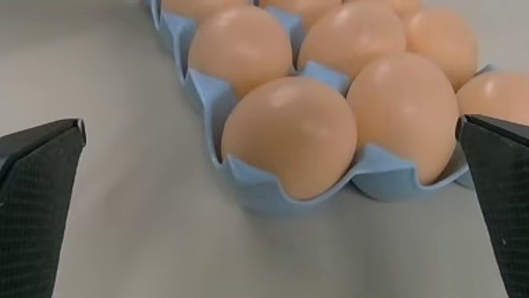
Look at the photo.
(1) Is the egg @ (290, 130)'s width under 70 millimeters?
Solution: yes
